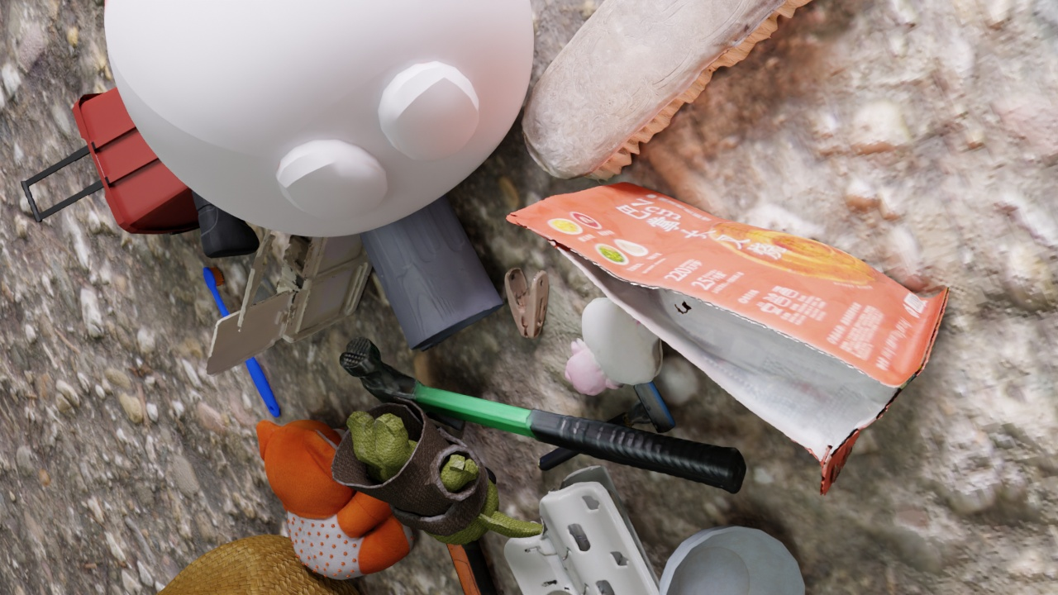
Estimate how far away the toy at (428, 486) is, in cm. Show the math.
Endpoints: (351, 427), (526, 536)
Real size ≈ 16.7 cm
Size in pixels = √((526 - 351)² + (536 - 427)²) = 206 px
Focal length ≈ 760 px
Distance = focal length × real size / size in pixels = 760 × 16.7 / 206 = 61.6 cm
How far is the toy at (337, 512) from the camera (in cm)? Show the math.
Endpoints: (265, 420), (375, 573)
Real size ≈ 18.9 cm
Size in pixels = √((375 - 265)² + (573 - 420)²) = 188 px
Distance = focal length × real size / size in pixels = 760 × 18.9 / 188 = 76.4 cm
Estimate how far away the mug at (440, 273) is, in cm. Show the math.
Endpoints: (401, 218), (458, 331)
Real size ≈ 10.6 cm
Size in pixels = √((458 - 401)² + (331 - 218)²) = 127 px
Distance = focal length × real size / size in pixels = 760 × 10.6 / 127 = 63.4 cm
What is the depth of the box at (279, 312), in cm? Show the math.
Endpoints: (212, 337), (371, 270)
Real size ≈ 14.4 cm
Size in pixels = √((371 - 212)² + (337 - 270)²) = 173 px
Distance = focal length × real size / size in pixels = 760 × 14.4 / 173 = 63.3 cm
